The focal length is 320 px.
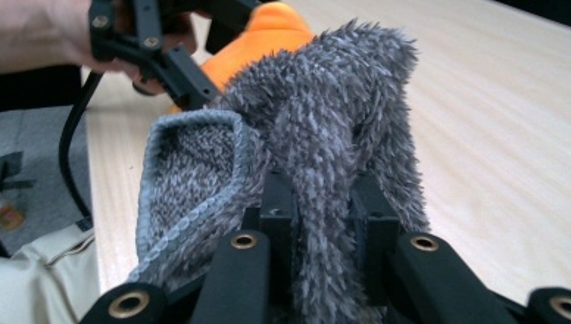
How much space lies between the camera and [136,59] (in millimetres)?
157

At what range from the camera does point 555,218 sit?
0.214 metres

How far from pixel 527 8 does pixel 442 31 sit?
1.255 metres

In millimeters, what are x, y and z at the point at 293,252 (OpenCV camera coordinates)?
(2, 21, 76)

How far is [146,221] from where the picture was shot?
0.113 m

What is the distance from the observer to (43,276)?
287 millimetres

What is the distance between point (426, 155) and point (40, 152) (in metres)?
1.532

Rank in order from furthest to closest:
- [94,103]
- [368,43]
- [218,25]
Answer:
[94,103], [218,25], [368,43]

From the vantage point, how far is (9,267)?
29.0 cm

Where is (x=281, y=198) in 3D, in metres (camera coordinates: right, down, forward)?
(-0.001, 0.009, 0.080)

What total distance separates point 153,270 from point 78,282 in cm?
26.7

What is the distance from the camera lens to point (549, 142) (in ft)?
0.882

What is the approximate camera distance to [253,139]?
0.345ft

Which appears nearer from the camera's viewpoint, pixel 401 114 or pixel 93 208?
pixel 401 114

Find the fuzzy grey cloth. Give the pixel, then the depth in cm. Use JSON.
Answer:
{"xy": [325, 159], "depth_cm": 8.7}

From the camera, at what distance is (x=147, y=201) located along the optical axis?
0.118 meters

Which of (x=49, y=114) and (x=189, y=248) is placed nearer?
(x=189, y=248)

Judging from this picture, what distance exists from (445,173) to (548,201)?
69 mm
